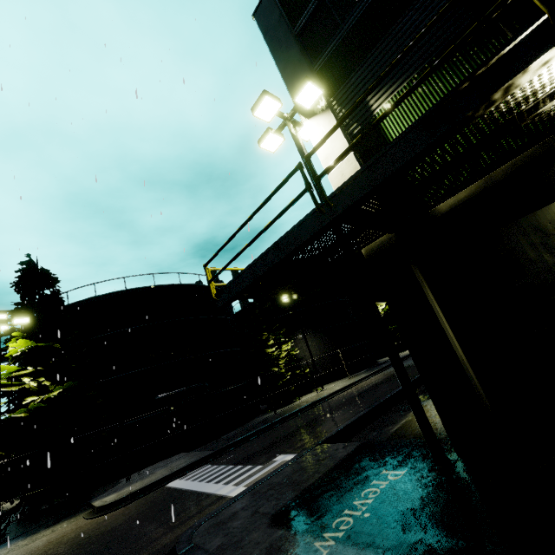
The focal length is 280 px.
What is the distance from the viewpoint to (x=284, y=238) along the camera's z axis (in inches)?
211

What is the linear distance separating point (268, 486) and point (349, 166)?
354 inches

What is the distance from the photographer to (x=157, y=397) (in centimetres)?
1877

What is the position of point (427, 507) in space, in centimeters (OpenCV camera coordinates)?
(242, 371, 447)

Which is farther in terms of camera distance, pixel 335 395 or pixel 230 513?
pixel 335 395

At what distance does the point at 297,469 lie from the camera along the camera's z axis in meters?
8.09

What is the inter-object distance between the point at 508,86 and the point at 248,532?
8190 mm

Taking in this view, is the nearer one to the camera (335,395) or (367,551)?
(367,551)

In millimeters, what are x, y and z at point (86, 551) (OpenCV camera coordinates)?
(-5593, 8028, 8117)

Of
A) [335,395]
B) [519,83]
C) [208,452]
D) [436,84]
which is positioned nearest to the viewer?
[519,83]

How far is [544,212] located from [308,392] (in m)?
28.5

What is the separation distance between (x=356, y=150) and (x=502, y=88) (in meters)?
4.83

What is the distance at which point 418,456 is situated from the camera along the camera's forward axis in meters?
6.32

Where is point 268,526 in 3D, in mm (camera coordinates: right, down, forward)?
(-182, 4977, 5539)

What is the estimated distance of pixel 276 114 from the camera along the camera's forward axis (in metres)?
8.25

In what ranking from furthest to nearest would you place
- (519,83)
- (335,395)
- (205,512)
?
(335,395)
(205,512)
(519,83)

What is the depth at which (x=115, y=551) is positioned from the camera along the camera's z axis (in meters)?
7.50

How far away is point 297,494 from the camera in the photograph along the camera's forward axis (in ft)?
21.3

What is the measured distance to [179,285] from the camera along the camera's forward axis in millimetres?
23516

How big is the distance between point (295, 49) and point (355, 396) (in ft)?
60.3

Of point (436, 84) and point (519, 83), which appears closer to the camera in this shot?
point (519, 83)

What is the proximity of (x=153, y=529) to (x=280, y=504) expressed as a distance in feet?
15.2

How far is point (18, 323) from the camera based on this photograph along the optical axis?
15438mm
